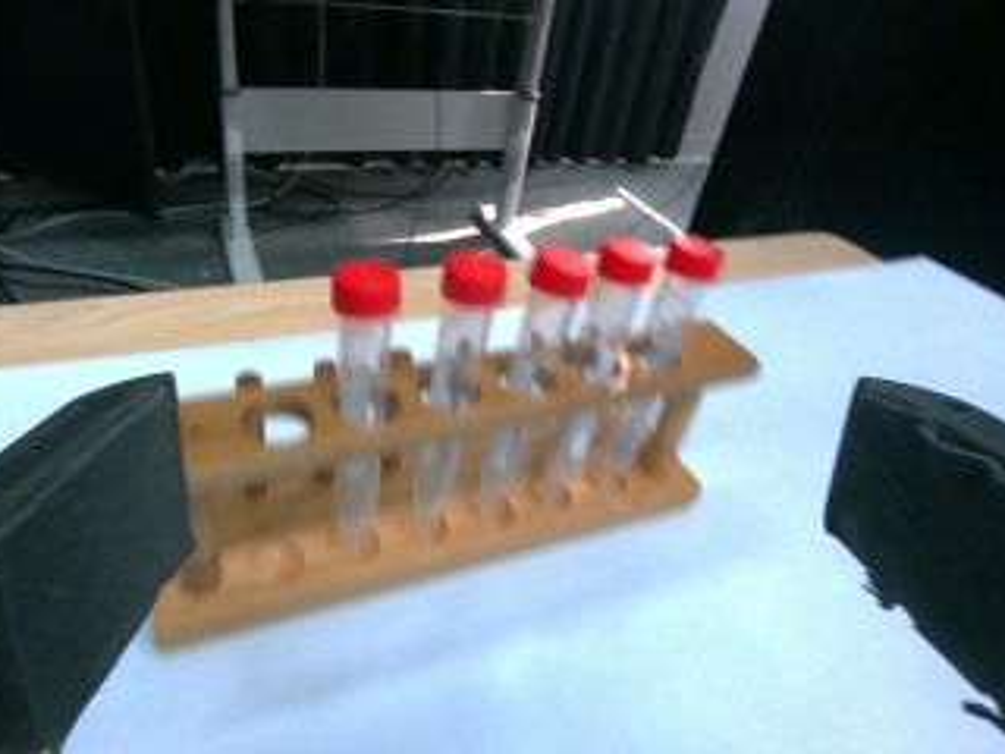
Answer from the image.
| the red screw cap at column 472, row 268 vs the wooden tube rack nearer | red screw cap |
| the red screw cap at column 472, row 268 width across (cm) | 1.8 |
